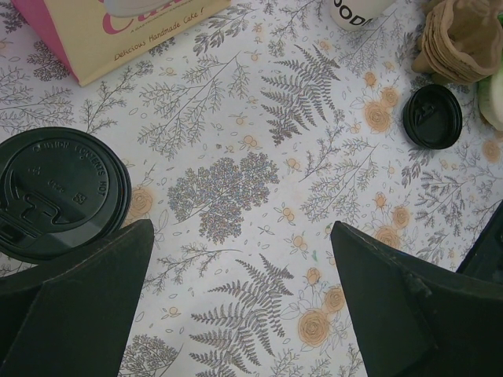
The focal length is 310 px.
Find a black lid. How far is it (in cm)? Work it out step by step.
Position in the image: (432, 114)
Edge pixels: (432, 85), (432, 148)
Size in the image = 148 - 85 = 63 px
True size: about 9.1 cm
Depth = focal length * true size / size in the image = 310 * 9.1 / 63 = 44.8 cm
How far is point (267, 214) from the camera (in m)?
0.35
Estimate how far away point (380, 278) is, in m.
0.10
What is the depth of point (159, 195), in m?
0.32
